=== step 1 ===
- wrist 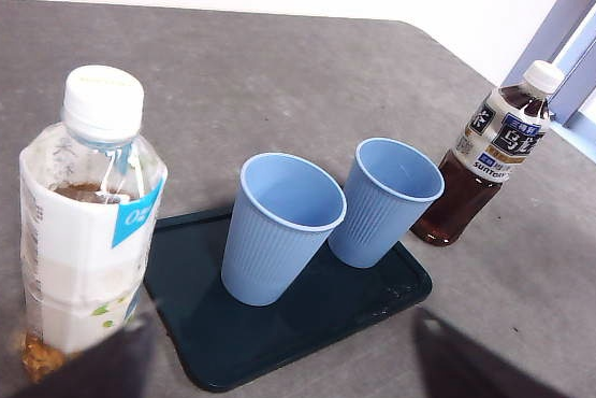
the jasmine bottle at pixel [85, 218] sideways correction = 85 mm to the left
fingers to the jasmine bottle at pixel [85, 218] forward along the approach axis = 87 mm
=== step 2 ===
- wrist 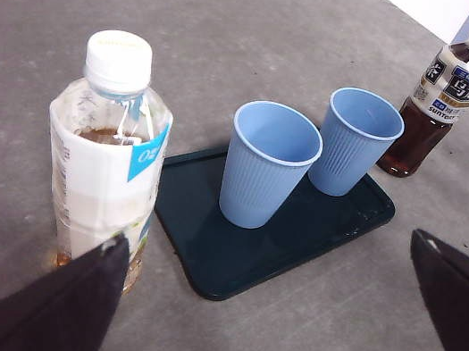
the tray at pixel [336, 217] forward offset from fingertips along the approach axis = 291 mm
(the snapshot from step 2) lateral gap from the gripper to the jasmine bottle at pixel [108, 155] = 83 mm to the left
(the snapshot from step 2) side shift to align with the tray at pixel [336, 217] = 72 mm to the right
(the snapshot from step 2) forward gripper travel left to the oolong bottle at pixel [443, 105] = 340 mm
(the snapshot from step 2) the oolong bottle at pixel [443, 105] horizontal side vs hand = Right
